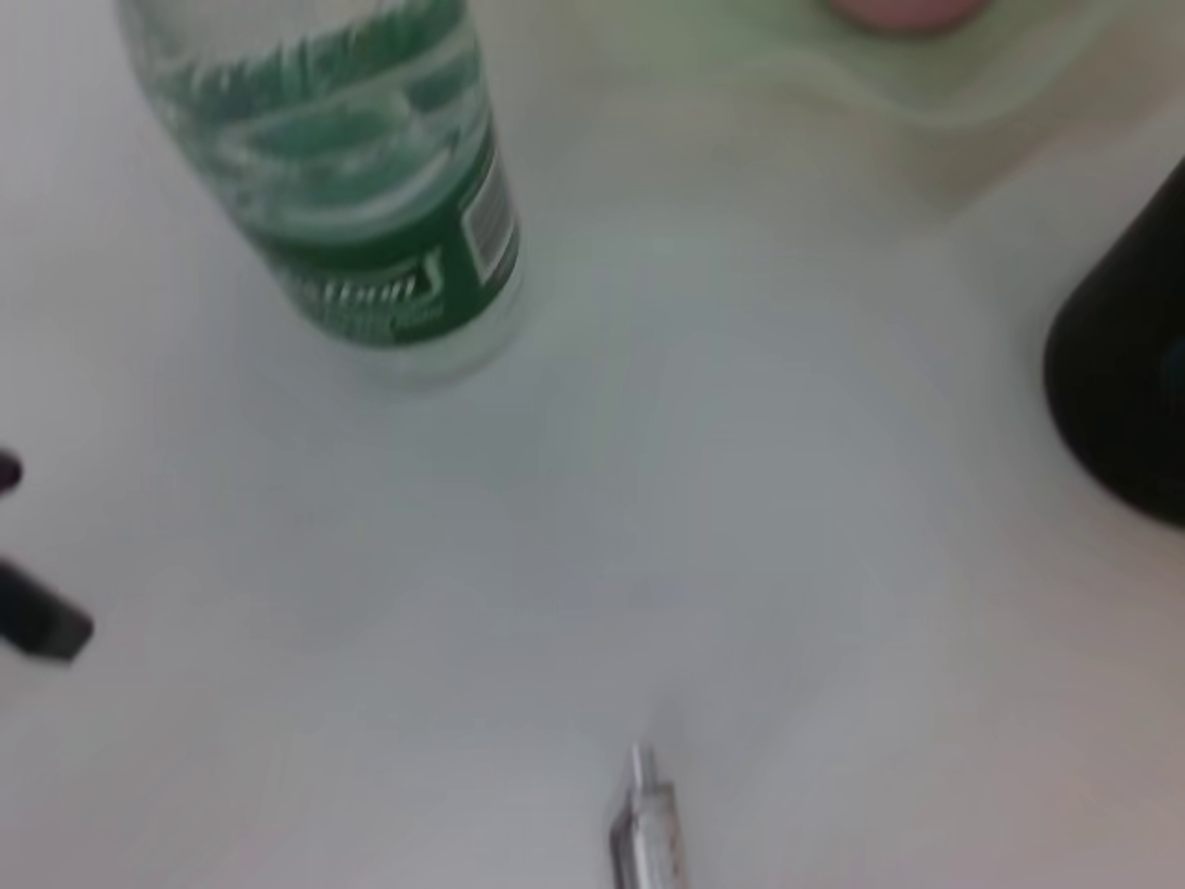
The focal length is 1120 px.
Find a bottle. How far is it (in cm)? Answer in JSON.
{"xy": [336, 119], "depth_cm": 18.7}
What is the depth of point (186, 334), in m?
0.296
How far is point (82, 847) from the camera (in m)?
0.256
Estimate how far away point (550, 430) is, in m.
0.284
